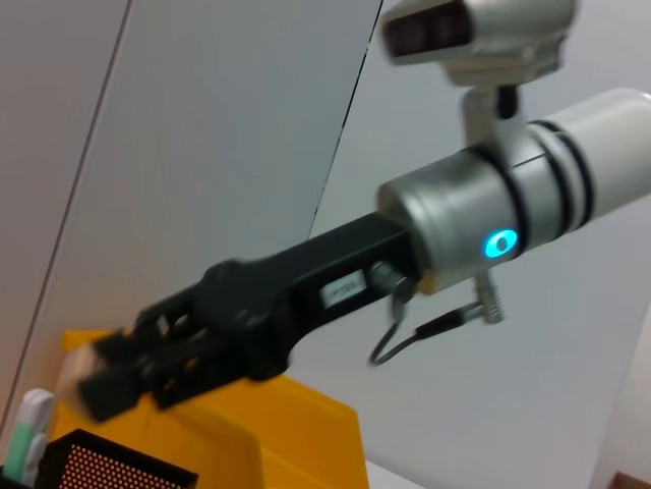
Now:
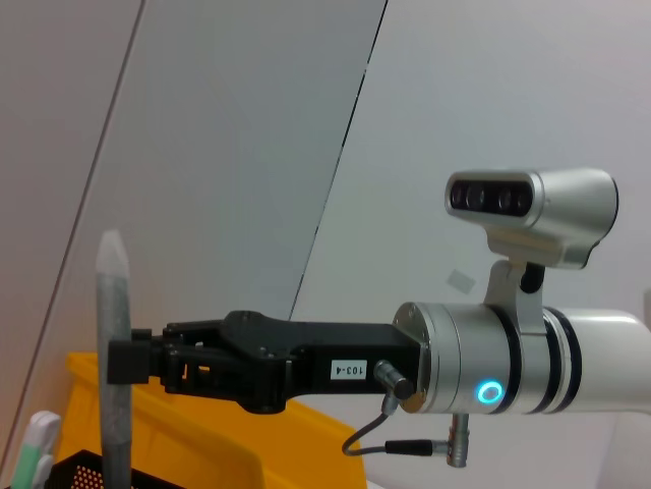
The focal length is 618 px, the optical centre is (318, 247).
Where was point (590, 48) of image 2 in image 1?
[595, 30]
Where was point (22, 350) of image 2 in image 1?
[17, 328]
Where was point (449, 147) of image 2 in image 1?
[450, 129]
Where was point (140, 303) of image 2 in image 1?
[137, 282]
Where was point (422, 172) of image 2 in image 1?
[423, 155]
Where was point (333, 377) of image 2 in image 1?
moved
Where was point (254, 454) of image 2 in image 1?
[252, 434]
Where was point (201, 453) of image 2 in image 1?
[198, 433]
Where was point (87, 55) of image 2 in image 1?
[84, 27]
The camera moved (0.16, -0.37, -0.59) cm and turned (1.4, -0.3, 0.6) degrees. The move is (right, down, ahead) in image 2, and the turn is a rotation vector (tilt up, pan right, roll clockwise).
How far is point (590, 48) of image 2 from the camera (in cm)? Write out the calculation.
In image 1: (595, 30)
Lens distortion: small
Corrected for the turn = (595, 30) rotated by (-1.4, 0.3, -0.6) degrees = (594, 43)
Shift in y = 43 - 48 = -5 px, too small to triangulate
Depth ≈ 72.9 cm
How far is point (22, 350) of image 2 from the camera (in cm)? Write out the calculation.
In image 1: (17, 328)
Lens distortion: small
Corrected for the turn = (17, 328) rotated by (-1.4, 0.3, -0.6) degrees = (21, 346)
Shift in y = 346 - 350 = -4 px, too small to triangulate
Depth ≈ 44.0 cm
